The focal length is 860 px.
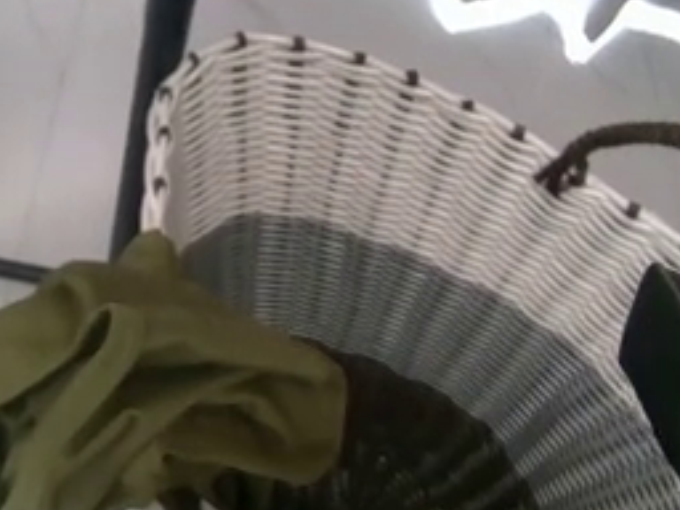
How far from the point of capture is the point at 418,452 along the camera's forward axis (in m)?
0.75

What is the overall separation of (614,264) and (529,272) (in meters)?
0.06

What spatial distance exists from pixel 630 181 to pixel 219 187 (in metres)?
0.76

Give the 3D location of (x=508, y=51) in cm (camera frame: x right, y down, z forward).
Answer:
(21.6, -26.8, 119.5)

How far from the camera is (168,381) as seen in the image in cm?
30.5

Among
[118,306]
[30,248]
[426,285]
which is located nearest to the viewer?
[118,306]

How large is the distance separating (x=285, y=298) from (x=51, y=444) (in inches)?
14.42

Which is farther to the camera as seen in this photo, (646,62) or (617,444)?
(646,62)

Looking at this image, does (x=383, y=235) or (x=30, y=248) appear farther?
(x=30, y=248)

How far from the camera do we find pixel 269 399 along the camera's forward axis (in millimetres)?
335

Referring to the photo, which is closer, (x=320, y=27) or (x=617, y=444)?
(x=617, y=444)

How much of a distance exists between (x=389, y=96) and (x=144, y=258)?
0.19 metres

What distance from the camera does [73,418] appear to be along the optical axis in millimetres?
289

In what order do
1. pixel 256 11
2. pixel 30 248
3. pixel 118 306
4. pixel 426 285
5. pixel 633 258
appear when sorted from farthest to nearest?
pixel 256 11 → pixel 30 248 → pixel 426 285 → pixel 633 258 → pixel 118 306

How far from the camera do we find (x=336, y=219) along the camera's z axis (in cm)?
59.0

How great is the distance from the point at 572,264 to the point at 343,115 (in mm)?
162

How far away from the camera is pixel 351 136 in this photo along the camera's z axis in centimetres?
53.7

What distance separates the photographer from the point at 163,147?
1.413 feet

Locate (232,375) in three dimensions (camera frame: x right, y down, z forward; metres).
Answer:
(-0.042, 0.045, 0.319)

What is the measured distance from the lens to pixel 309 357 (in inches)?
13.63

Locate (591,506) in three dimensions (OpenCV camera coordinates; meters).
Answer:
(0.175, 0.178, 0.620)

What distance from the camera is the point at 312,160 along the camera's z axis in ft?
1.83

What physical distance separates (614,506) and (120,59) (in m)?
0.71
